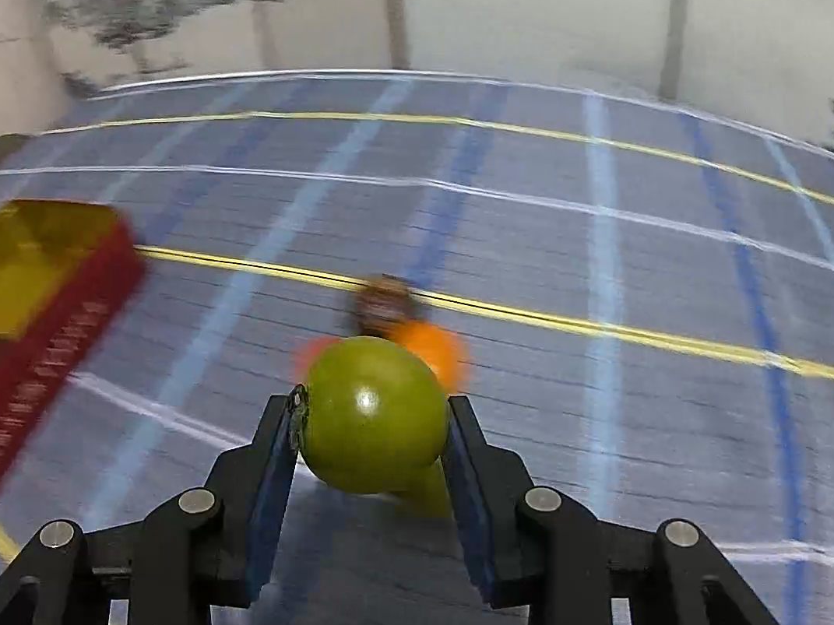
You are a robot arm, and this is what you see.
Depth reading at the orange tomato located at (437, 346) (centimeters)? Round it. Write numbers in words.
twenty centimetres
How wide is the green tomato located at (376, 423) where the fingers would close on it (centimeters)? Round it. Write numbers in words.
three centimetres
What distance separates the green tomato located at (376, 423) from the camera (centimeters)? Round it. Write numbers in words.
ten centimetres
